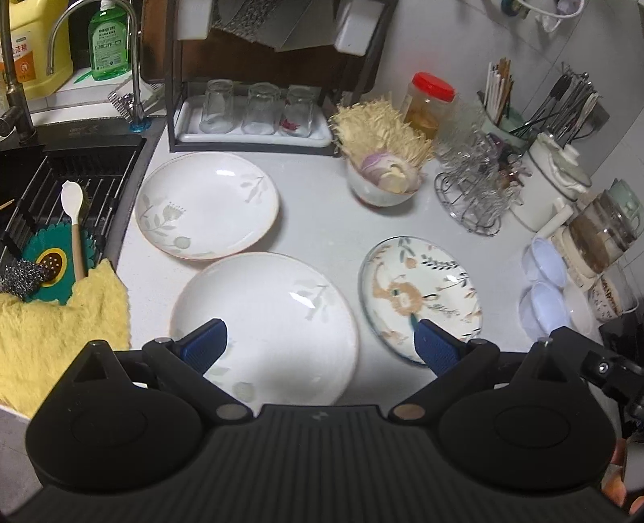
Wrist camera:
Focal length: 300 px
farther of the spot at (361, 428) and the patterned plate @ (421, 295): the patterned plate @ (421, 295)
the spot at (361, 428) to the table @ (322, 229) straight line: 37.5 cm
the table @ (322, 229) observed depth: 42.3 cm
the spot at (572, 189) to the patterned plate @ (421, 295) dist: 46.2 cm
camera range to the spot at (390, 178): 39.9 cm
